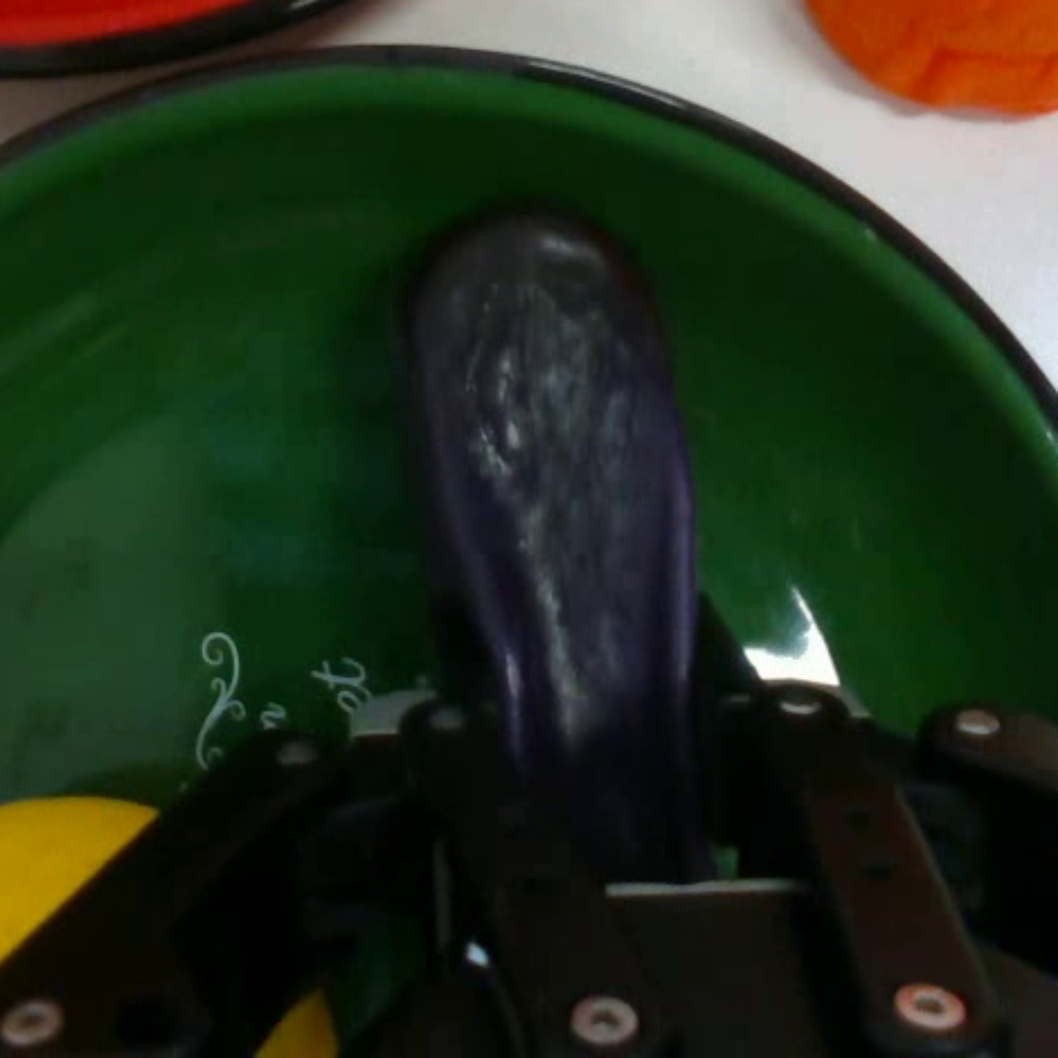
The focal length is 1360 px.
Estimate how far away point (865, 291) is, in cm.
19.7
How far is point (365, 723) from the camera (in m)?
0.167
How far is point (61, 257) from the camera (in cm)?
20.6
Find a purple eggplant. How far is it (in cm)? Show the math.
Location: (568, 539)
Edges: (438, 568), (695, 535)
Apparent span = sqrt((695 - 438)^2 + (568 - 535)^2) = 259 px
True span ≈ 3.3 cm
Distance from the camera = focal length * true span / apparent span = 1360 * 3.3 / 259 = 17.3 cm
